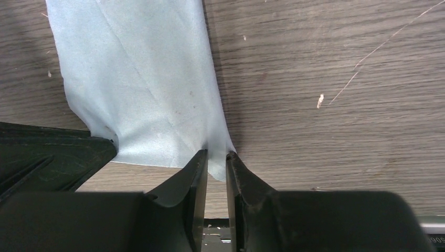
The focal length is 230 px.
In a straight line, how far is the cloth seen at [141, 79] from the fingertips? Answer: approx 65mm
